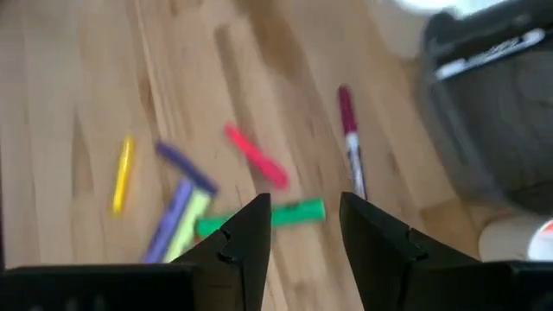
If the robot must leave behind whichever item appears nearer the bottom of the photo, which of the red pen @ (349,142) or the dark marker @ (484,56) does it take?
1. the dark marker
2. the red pen
Answer: 1
If a scanner read the photo column by column starting from the right, which would it reach first: the red pen @ (349,142) or the dark marker @ (484,56)?
1. the red pen
2. the dark marker
Answer: 2
To crop this photo so the dark marker @ (484,56) is cut out but the red pen @ (349,142) stays in, which side should be trimmed: right or left?
1. left
2. right
Answer: 2
